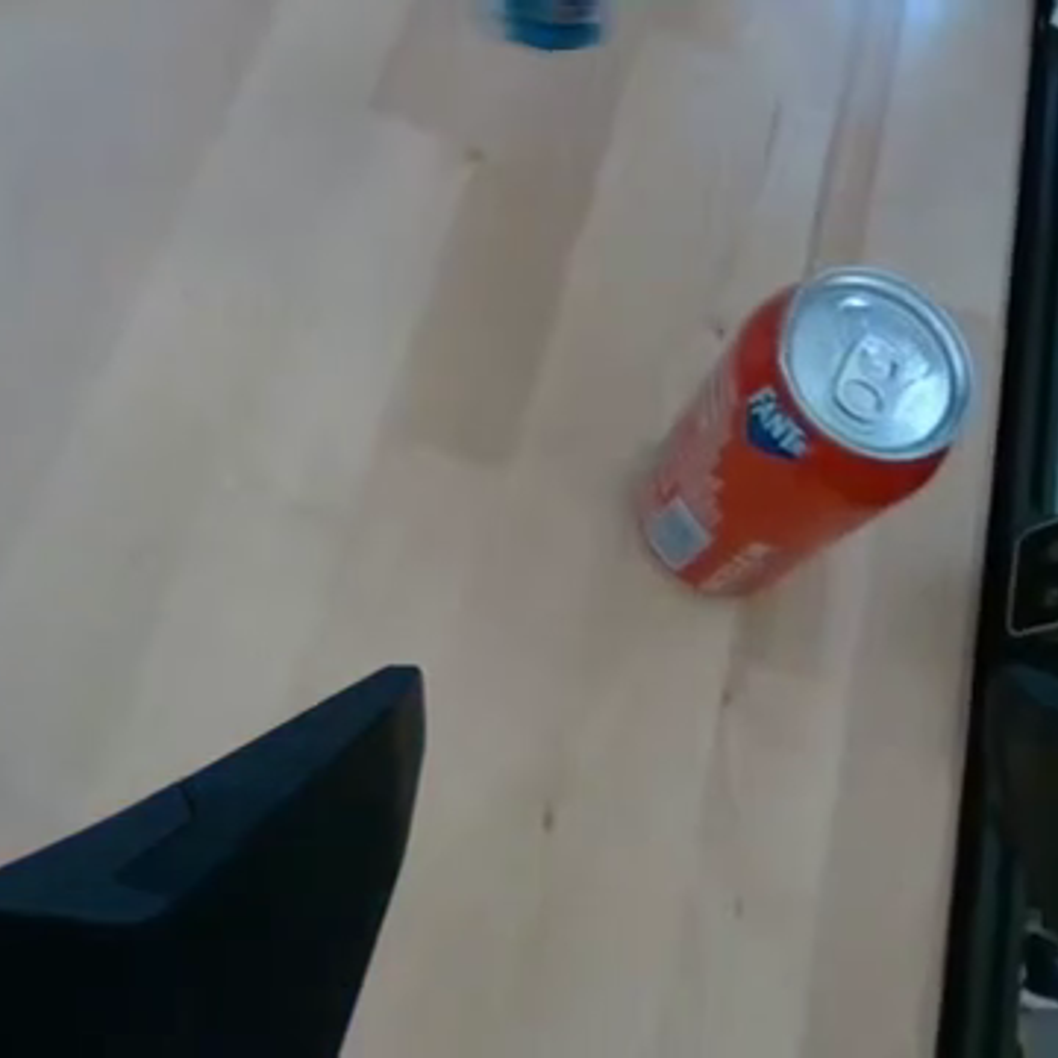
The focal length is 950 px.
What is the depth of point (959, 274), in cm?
41.7
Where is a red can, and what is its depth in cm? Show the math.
Location: (818, 427)
Edges: (712, 376), (897, 501)
Size in the image = sqrt((897 - 712)^2 + (501 - 376)^2) = 223 px
Real size ≈ 5.9 cm
Distance from the camera = focal length * real size / size in the image = 950 * 5.9 / 223 = 25.1 cm
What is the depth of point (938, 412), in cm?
24.3
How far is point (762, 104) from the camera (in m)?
0.42
